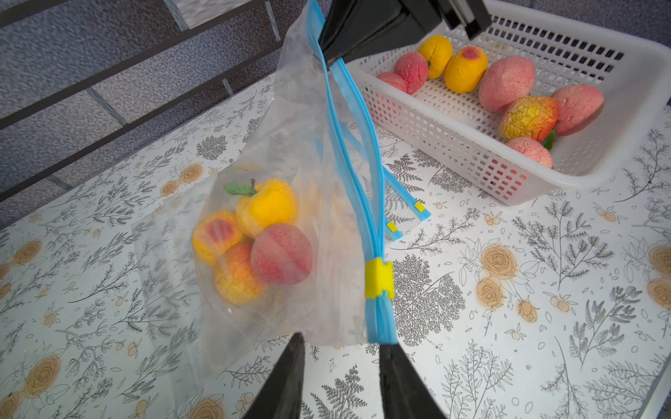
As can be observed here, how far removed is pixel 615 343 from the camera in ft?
0.774

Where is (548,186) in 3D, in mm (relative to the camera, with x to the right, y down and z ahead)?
(211, -20, 237)

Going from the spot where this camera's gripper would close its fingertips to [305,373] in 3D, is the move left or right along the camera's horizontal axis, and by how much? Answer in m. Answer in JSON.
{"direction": "left", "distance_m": 0.036}

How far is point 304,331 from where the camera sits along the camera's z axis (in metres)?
0.262

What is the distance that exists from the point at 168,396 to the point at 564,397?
401 millimetres

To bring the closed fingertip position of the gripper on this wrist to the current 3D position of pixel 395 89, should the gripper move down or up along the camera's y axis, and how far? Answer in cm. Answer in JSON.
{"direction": "up", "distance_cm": 19.2}

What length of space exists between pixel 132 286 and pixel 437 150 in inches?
18.15

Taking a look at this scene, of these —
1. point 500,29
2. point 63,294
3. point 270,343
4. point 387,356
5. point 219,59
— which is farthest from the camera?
point 219,59

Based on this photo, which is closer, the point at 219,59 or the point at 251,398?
the point at 251,398

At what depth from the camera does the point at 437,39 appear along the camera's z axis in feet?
1.341

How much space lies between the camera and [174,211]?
37.7 centimetres

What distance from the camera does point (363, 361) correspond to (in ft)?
0.827

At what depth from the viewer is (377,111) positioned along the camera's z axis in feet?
1.248

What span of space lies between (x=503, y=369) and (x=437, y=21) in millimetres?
291

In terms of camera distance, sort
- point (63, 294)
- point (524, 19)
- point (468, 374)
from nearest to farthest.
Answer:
1. point (468, 374)
2. point (63, 294)
3. point (524, 19)

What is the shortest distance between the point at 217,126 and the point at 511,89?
508 mm

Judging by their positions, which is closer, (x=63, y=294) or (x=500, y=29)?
(x=63, y=294)

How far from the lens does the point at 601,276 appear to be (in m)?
0.265

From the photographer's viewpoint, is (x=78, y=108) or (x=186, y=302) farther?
(x=78, y=108)

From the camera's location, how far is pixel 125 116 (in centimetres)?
44.4

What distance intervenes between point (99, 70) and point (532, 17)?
0.681 m

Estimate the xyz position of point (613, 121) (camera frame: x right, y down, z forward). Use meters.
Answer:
(0.316, -0.094, 0.271)

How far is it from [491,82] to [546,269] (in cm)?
26.0

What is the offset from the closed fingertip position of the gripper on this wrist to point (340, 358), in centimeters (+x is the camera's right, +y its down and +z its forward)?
(0.2, 10.3, 16.0)

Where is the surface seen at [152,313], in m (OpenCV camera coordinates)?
(-0.240, 0.127, 0.302)

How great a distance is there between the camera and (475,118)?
0.394 m

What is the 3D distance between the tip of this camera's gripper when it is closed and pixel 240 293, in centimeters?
18.9
